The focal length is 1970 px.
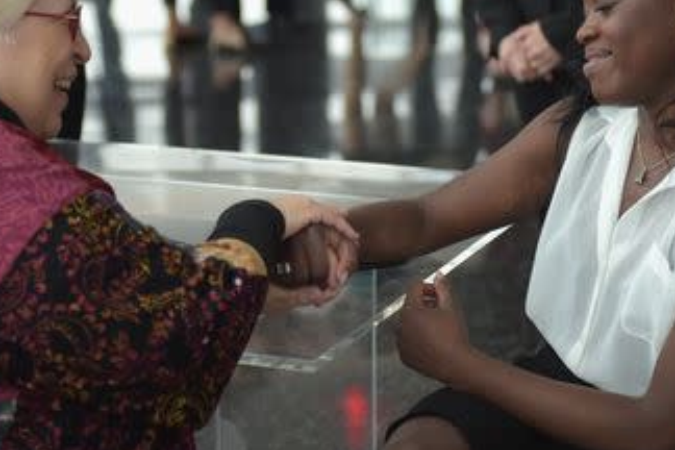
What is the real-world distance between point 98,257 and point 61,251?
32 millimetres

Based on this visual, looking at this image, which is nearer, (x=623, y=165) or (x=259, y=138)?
(x=623, y=165)

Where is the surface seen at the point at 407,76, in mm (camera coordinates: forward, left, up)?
(6799, -241, 515)

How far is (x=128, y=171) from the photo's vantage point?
2.78 metres

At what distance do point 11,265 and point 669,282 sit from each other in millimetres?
674

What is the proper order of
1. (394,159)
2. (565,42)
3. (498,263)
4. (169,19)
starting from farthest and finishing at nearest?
(169,19), (394,159), (498,263), (565,42)

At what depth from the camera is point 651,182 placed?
2.03 meters

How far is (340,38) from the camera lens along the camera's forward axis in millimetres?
7558

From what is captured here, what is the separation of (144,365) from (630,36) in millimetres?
668

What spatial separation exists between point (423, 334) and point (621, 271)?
0.22 metres

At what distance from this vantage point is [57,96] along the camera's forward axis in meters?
1.86

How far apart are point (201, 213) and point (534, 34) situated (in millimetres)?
1041

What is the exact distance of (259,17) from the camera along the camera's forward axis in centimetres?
810

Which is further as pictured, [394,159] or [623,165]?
[394,159]

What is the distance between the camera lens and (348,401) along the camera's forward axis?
3.06m

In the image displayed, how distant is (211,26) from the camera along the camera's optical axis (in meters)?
7.48

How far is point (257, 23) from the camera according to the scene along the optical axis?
791cm

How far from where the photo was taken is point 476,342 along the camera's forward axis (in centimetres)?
402

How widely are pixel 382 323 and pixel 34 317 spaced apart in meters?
0.79

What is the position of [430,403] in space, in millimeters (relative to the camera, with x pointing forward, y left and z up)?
(2017, -94, -181)

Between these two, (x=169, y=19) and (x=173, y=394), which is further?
(x=169, y=19)

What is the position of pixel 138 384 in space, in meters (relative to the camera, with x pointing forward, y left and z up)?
(1.66, 0.17, -0.13)

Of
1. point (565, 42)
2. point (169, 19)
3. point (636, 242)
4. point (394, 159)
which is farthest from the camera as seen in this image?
point (169, 19)
